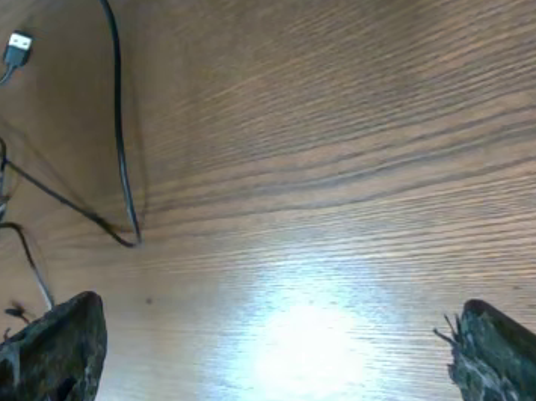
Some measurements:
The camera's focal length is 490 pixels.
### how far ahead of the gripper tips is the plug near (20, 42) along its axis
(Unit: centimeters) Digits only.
27.8

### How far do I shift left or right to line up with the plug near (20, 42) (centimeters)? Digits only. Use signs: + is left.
+19.4

